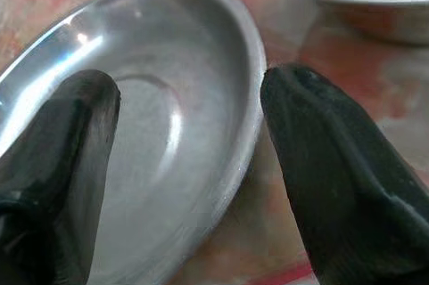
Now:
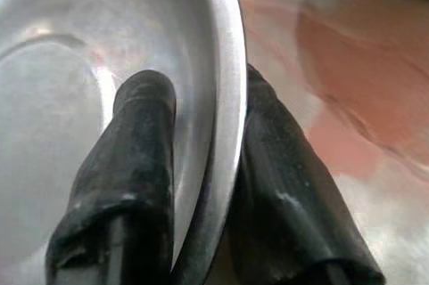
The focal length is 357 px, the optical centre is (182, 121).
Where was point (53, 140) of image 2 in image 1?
[129, 138]
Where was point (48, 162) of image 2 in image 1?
[125, 152]
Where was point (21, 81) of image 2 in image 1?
hidden
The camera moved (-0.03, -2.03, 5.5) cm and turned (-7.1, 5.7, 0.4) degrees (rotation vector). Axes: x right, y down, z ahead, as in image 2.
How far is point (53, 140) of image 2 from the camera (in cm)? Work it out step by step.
Same point in image 1: (129, 138)
Lens distortion: small
Corrected for the turn = (129, 138) rotated by (7.1, -5.7, -0.4) degrees = (92, 94)
Disparity in y = 94 - 140 = -46 px
Pixels from centre = 94 - 121 = -27 px
Depth = (focal length * move down - pixels from centre * move ahead) / disparity = (357 * (-2.03) - (-27) * 5.5) / (-46) = (-724.71 - (-148.5)) / (-46) = -576.21 / (-46) = 12.5 cm
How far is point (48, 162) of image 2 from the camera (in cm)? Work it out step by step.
Same point in image 1: (125, 152)
Lens distortion: small
Corrected for the turn = (125, 152) rotated by (7.1, -5.7, -0.4) degrees = (88, 108)
Disparity in y = 108 - 162 = -54 px
Pixels from centre = 108 - 121 = -13 px
Depth = (focal length * move down - pixels from centre * move ahead) / disparity = (357 * (-2.03) - (-13) * 5.5) / (-54) = (-724.71 - (-71.5)) / (-54) = -653.21 / (-54) = 12.1 cm
